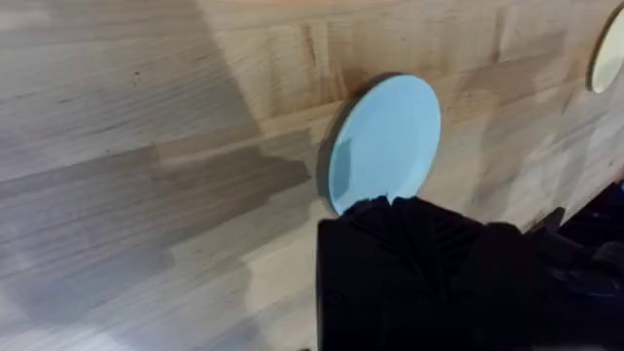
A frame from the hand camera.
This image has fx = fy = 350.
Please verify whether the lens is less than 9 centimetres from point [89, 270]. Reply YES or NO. NO.
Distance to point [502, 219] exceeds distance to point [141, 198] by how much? 31.3 centimetres.
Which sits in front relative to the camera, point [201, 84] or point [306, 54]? Point [201, 84].
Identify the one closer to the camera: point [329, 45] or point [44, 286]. Point [44, 286].
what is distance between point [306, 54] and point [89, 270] 15.2 centimetres.
